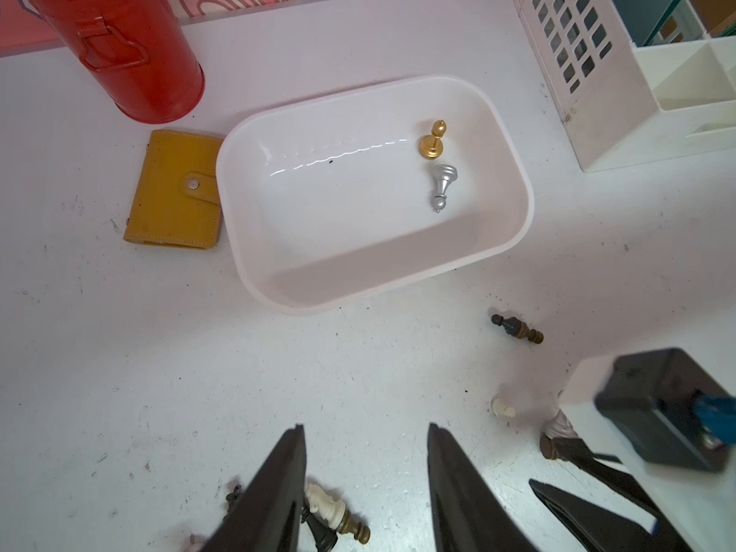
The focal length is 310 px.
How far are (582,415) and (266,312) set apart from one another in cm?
23.5

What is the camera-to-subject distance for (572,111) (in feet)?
1.14

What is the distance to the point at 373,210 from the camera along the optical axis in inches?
12.19

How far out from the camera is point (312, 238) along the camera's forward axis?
0.974 feet

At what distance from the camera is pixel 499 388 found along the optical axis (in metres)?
0.28

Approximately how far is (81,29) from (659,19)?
0.53m

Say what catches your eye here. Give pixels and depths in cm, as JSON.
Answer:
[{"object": "white storage box", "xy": [513, 181], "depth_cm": 27.9}, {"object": "white knight", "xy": [327, 506], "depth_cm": 23.8}, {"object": "yellow wallet", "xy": [175, 191], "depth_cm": 27.8}]

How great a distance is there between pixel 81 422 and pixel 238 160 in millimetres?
234

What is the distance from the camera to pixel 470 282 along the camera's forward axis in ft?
1.00

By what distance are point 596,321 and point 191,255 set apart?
0.39 metres

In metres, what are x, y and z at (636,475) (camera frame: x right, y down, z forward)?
(0.118, 0.082, 0.138)

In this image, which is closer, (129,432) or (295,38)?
(129,432)

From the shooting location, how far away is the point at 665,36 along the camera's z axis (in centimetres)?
32.6

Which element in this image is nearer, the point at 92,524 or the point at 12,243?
the point at 92,524

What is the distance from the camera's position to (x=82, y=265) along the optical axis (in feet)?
0.89

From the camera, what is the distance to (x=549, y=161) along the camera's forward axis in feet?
1.14

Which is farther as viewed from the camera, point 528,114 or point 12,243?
point 528,114

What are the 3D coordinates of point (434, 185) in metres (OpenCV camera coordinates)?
(0.069, -0.089, 0.322)
